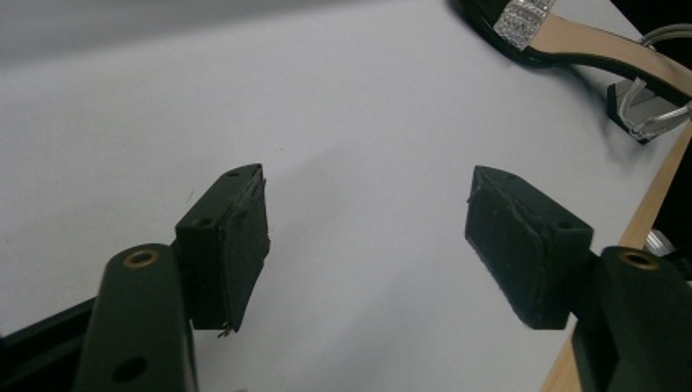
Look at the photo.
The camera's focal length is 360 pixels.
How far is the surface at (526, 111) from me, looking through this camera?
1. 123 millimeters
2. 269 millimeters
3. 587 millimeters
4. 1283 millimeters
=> 2. 269 millimeters
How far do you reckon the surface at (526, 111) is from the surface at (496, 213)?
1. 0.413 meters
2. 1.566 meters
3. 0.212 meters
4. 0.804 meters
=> 3. 0.212 meters
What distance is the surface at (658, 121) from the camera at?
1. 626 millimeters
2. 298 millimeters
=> 2. 298 millimeters
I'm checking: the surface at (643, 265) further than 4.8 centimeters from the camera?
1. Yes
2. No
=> 1. Yes
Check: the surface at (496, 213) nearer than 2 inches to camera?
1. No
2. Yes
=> 1. No
